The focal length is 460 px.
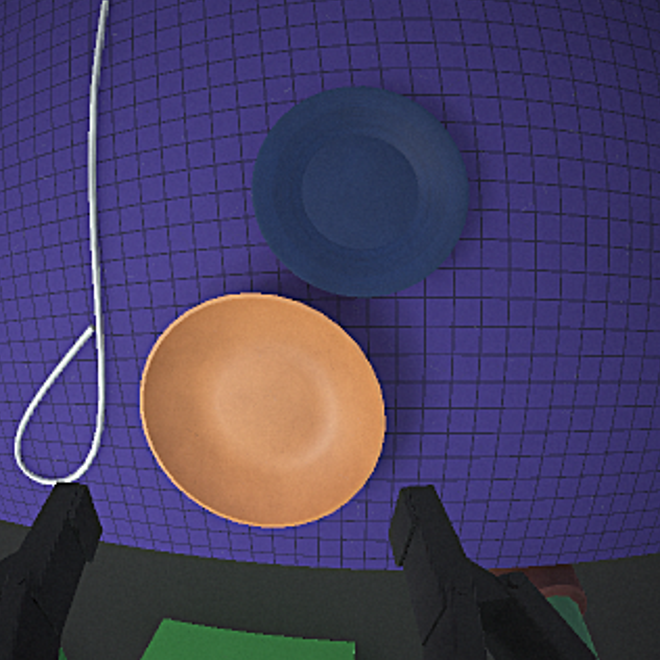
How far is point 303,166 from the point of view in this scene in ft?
1.002

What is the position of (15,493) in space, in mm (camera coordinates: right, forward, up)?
(-352, 401, -179)

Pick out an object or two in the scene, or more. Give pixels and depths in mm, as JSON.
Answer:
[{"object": "plate", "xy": [360, 191], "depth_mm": 307}, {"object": "bowl", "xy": [262, 410], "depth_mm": 346}]

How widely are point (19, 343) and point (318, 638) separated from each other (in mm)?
1640

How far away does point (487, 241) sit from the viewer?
1.016 ft

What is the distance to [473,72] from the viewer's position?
0.935 ft

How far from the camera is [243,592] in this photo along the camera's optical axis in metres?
1.453

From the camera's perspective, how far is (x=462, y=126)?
0.967 ft

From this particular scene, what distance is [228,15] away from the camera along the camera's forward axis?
11.36 inches

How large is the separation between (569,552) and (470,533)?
108mm

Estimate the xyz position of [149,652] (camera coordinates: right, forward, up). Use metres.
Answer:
(-0.668, 1.335, -1.238)

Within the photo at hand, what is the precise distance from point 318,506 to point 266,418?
8.0 centimetres

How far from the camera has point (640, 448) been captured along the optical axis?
1.074ft

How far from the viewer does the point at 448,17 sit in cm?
27.7
